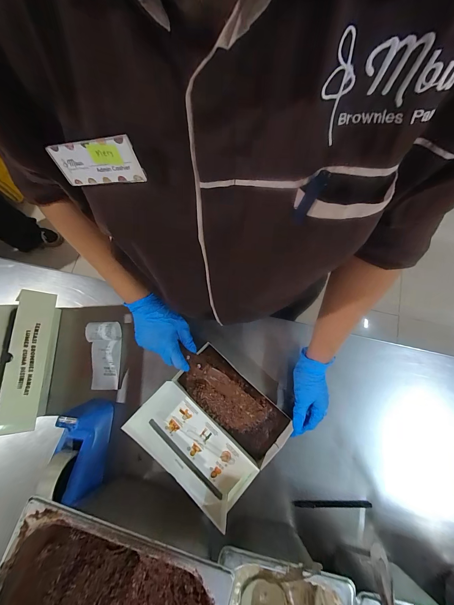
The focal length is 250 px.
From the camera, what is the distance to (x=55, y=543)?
13.82 inches

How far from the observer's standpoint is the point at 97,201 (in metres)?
0.22

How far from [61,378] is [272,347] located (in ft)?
1.55

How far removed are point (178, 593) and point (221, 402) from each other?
26.6cm

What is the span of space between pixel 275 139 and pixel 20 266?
703mm

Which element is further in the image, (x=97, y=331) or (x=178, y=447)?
(x=97, y=331)

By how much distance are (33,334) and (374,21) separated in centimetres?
52.3

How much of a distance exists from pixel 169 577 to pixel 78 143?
0.55 metres

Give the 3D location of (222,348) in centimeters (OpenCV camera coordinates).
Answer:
(-0.9, 9.9, 54.2)

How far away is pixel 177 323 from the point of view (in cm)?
45.1

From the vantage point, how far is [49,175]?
220mm

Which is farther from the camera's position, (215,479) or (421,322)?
(421,322)

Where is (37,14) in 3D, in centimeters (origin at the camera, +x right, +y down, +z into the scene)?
(-10.4, -15.8, 13.9)

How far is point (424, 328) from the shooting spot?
1.69 meters

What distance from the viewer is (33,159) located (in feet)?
0.68

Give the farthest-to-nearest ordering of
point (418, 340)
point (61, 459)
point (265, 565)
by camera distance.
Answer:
point (418, 340) → point (61, 459) → point (265, 565)

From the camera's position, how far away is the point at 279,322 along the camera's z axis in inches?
21.63

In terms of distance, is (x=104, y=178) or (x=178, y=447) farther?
(x=178, y=447)

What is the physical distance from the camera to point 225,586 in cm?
28.5

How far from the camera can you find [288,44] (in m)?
0.13

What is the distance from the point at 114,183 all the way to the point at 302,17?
0.513 ft

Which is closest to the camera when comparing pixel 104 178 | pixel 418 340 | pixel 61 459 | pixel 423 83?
pixel 423 83

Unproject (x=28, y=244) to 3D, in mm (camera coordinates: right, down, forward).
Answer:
(-1123, -326, 1433)
